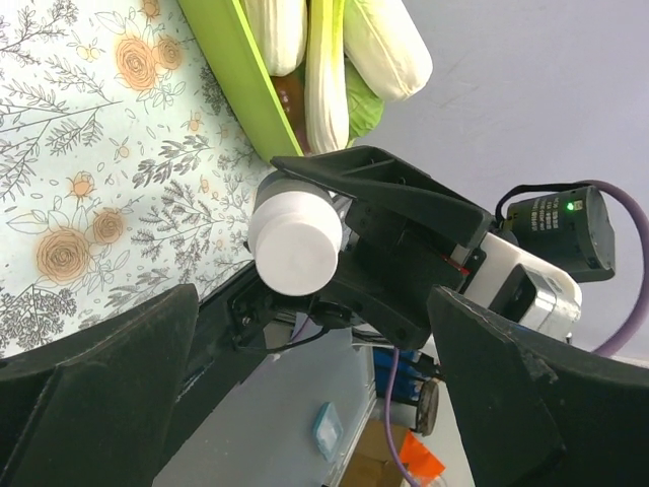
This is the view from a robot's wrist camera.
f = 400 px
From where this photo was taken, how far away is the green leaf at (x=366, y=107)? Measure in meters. The range from the camera to the green leaf at (x=366, y=107) is 0.464 m.
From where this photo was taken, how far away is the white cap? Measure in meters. The range from the camera to the white cap is 0.182 m.
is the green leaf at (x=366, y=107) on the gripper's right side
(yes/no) yes
